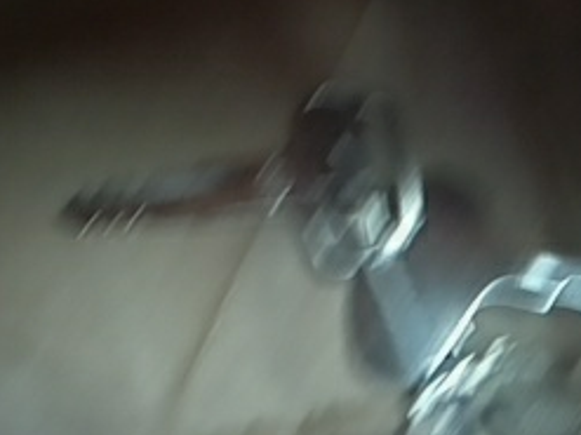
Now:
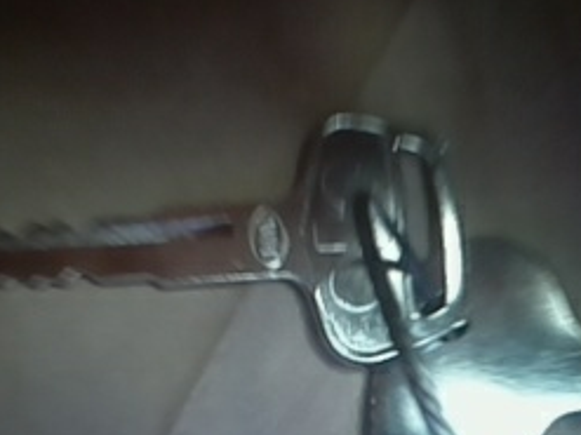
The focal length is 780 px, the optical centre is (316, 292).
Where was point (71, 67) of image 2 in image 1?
[119, 68]
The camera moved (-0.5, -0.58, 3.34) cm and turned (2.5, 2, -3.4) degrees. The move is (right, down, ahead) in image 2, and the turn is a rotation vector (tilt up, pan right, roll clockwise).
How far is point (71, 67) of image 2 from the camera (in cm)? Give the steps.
Match in image 1: (119, 68)
Lens distortion: small
Corrected for the turn = (119, 68) rotated by (-2.5, -2, 3.4) degrees = (105, 91)
Shift in x = 105 − 71 = 34 px
Pixels from centre = 105 − 316 = -211 px
Depth = (focal length × move right − pixels from centre × move ahead) / shift = (780 × (-0.5) − (-211) × 3.34) / 34 = (-390 − (-704.74)) / 34 = 314.74 / 34 = 9.3 cm
